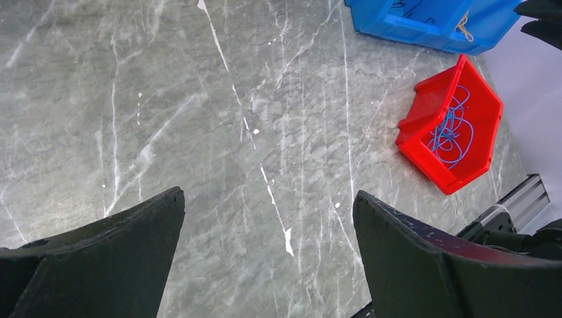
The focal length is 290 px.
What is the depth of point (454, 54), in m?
0.571
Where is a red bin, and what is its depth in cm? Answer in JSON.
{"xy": [438, 91], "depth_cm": 43.5}
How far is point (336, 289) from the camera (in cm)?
35.1
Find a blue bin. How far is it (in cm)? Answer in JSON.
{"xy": [408, 21], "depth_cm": 42.8}
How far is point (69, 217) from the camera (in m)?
0.243
